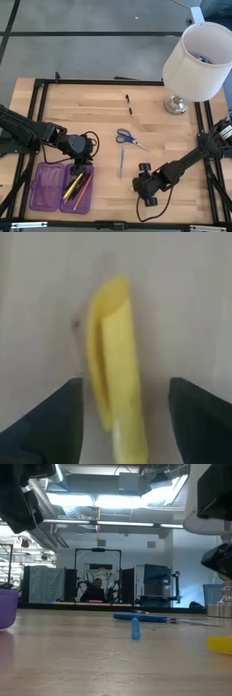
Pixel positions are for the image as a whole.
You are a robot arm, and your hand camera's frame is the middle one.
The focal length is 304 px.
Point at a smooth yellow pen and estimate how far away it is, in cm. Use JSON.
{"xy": [118, 392], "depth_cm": 10.3}
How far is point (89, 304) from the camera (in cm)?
11.4
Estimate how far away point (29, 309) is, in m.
0.115
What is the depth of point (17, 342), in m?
0.115
